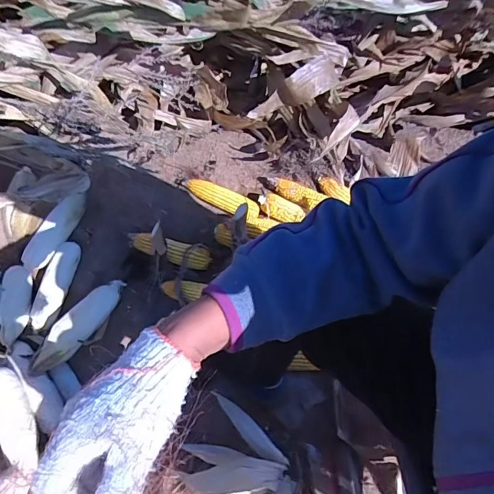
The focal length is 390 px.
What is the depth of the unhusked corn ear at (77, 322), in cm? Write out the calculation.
Endpoints: (29, 369), (125, 286)
Actual size ≈ 25.0 cm
Size in the image = sqrt((125 - 29)^2 + (369 - 286)^2) = 127 px
Depth = focal length * actual size / size in the image = 390 * 25.0 / 127 = 76.8 cm
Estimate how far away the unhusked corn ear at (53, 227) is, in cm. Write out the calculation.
Endpoints: (85, 191), (26, 268)
Actual size ≈ 20.9 cm
Size in the image = sqrt((85 - 26)^2 + (268 - 191)^2) = 97 px
Depth = focal length * actual size / size in the image = 390 * 20.9 / 97 = 84.0 cm
